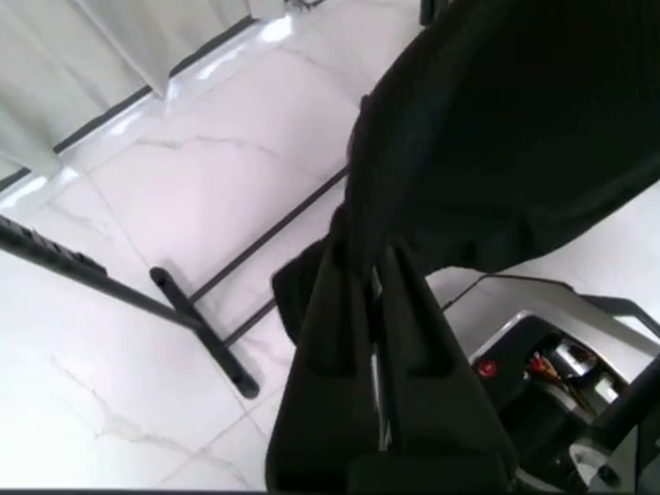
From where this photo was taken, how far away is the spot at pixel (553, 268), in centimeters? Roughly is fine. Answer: around 108 cm
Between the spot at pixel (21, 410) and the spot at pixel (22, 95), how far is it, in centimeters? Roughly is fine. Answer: around 77 cm
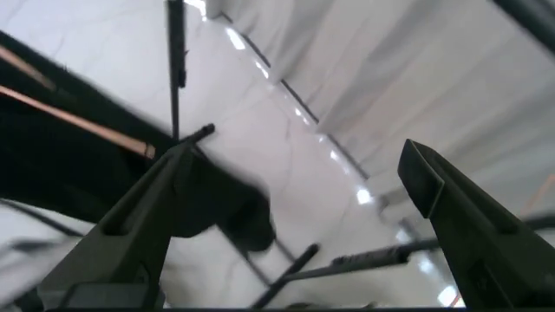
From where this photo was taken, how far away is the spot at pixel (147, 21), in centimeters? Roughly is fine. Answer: around 147 cm
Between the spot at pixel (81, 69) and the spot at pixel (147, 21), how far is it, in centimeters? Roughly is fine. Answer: around 44 cm
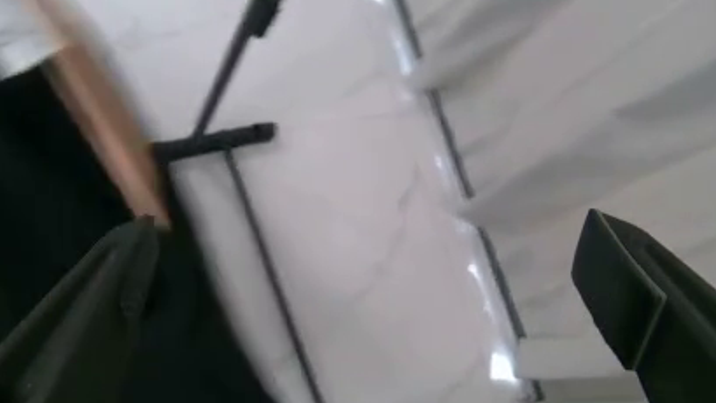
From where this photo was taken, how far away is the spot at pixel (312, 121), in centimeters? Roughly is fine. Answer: around 141 cm
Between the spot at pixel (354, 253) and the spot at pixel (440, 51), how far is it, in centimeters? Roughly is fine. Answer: around 56 cm
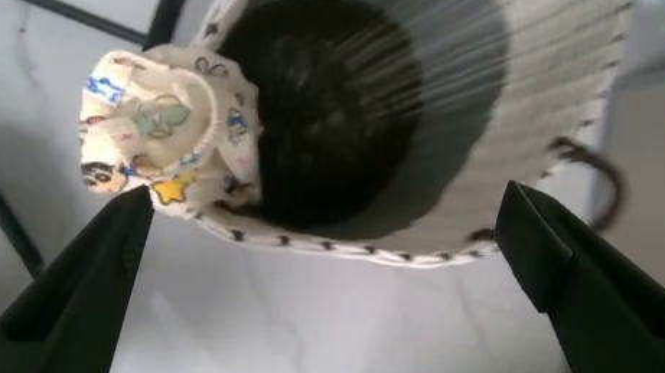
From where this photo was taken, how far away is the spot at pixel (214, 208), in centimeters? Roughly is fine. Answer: around 34 cm
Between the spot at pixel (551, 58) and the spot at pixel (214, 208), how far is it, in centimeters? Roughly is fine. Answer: around 43 cm
